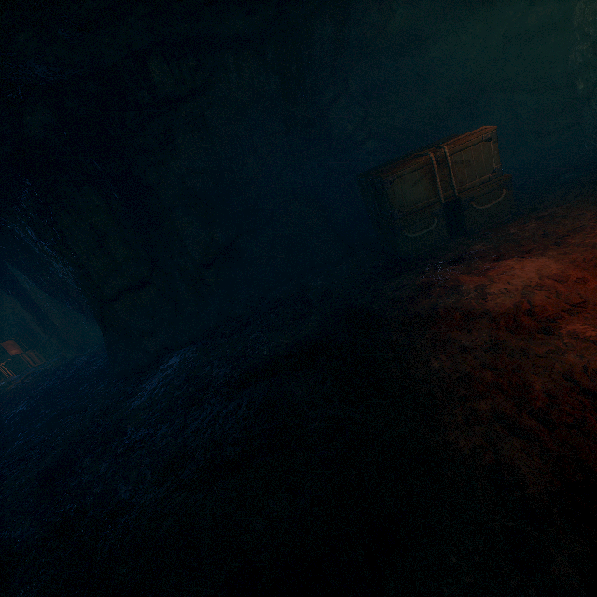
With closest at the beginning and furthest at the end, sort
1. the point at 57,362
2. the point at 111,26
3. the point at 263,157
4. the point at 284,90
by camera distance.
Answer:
the point at 111,26 < the point at 284,90 < the point at 263,157 < the point at 57,362

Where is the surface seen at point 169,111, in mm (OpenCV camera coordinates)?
(-2644, -3828, 6109)

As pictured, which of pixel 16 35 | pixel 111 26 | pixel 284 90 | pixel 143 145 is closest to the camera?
pixel 16 35

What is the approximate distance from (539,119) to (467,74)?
2181 mm

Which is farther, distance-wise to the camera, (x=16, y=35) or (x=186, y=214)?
(x=186, y=214)

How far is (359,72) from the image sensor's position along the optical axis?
7.99 m

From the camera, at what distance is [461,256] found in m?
5.11

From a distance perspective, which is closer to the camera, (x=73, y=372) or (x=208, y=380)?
(x=208, y=380)

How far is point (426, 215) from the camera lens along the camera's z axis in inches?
221

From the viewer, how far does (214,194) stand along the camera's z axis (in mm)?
8305

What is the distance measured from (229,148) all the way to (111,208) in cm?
336

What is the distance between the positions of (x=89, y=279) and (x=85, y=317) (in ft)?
13.7

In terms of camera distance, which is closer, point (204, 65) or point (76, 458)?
point (76, 458)

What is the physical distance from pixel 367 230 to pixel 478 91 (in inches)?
175

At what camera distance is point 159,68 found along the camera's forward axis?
206 inches

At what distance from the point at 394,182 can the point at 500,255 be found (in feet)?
7.02

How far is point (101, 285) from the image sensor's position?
5.90 m

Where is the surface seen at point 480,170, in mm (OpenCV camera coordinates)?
(3258, -2291, 5332)

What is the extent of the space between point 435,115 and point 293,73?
3875 millimetres

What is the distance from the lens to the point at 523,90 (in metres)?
7.46

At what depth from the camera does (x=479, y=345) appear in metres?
3.26

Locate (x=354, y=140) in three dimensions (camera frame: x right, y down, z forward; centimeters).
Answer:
(167, -467, 881)

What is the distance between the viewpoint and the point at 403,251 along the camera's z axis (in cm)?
586
